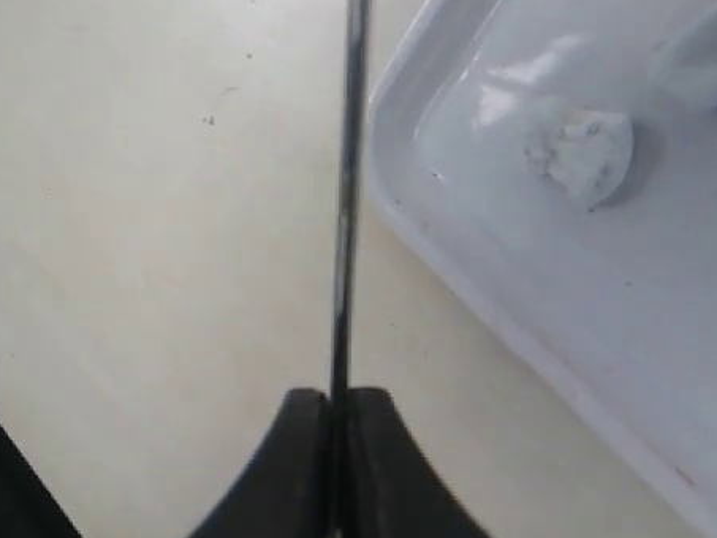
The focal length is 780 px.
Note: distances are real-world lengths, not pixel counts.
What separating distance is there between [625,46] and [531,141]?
3.4 cm

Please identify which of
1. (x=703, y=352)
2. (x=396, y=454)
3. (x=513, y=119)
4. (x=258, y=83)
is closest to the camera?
(x=396, y=454)

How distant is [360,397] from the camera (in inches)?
4.53

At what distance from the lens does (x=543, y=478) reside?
23.0 cm

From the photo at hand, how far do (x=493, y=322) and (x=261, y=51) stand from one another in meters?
0.128

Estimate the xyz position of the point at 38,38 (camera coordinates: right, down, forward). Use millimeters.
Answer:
(-147, -106, 355)

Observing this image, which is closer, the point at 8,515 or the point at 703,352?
the point at 703,352

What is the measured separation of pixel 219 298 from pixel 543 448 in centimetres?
13.7

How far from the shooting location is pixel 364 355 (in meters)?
0.264

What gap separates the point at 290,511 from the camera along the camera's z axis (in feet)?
0.273

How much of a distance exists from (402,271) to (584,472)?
0.079m

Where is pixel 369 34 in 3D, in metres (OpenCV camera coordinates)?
(0.004, -0.075, 0.247)

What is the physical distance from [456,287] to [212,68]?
0.131 meters

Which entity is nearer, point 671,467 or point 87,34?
point 671,467

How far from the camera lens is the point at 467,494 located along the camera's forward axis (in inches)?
9.70

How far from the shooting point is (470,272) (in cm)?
23.0

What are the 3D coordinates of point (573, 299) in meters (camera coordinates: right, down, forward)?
(0.059, 0.008, 0.216)

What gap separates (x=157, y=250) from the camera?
322 mm

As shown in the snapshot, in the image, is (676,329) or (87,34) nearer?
(676,329)

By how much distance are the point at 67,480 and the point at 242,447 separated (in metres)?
0.126

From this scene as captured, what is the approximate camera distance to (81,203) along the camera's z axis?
0.350 meters

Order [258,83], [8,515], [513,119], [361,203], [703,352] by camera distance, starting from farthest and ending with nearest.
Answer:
[8,515], [258,83], [361,203], [513,119], [703,352]

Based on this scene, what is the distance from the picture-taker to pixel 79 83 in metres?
0.340
